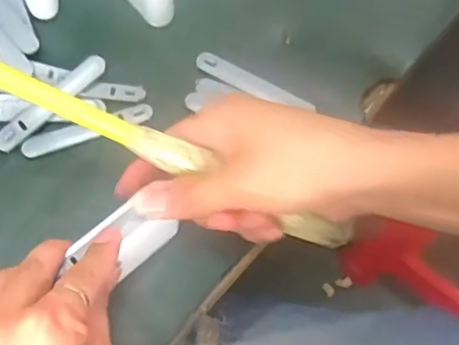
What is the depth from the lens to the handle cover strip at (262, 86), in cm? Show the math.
Opposite edges: (199, 54), (314, 110)
Actual span across the line of sight: about 9.3 cm
Span in pixels = sqrt((314 - 199)^2 + (110 - 54)^2) = 128 px
Focal length: about 580 px
Depth = focal length * actual span / span in pixels = 580 * 9.3 / 128 = 42.1 cm
